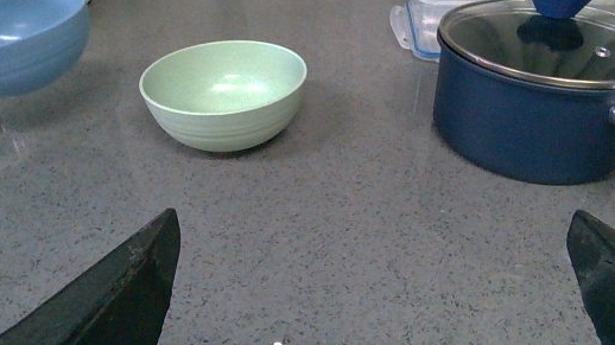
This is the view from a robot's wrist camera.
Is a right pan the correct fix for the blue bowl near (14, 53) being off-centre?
no
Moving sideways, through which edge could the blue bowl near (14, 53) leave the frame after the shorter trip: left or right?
left
